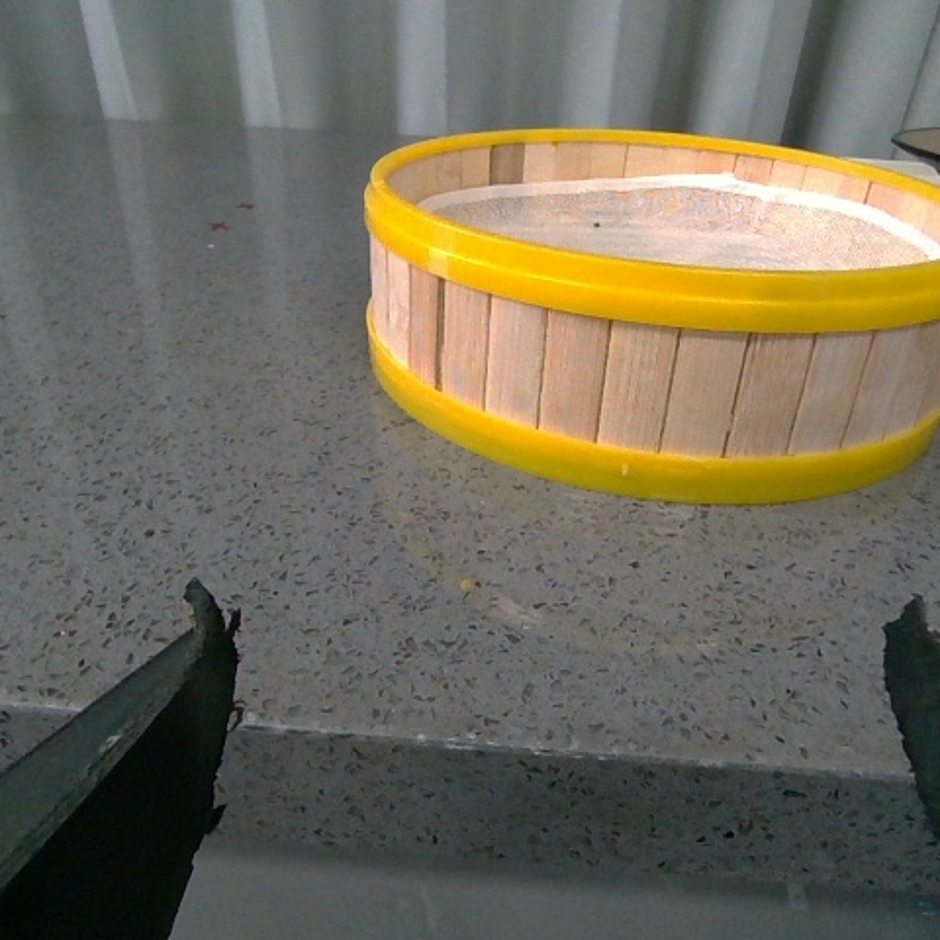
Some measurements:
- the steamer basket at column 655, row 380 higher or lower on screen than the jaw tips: Higher
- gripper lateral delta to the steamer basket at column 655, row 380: Right by 0.037 m
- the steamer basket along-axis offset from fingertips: 0.117 m
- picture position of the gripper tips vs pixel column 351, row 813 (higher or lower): Higher
